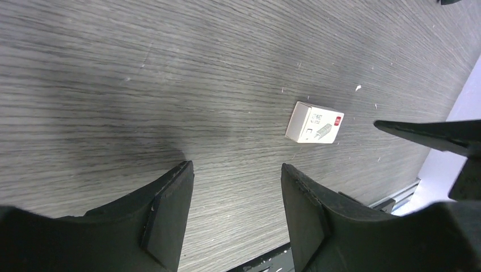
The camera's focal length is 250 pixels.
**Question:** Where's the box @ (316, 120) relative to the claw, left or right?
**Answer:** To center on the box, the arm must translate right.

**Question:** By how much should the gripper move forward to bring its tips level with the box?
**Answer:** The forward distance from the fingertips along the gripper's axis to the box is 5.3 cm.

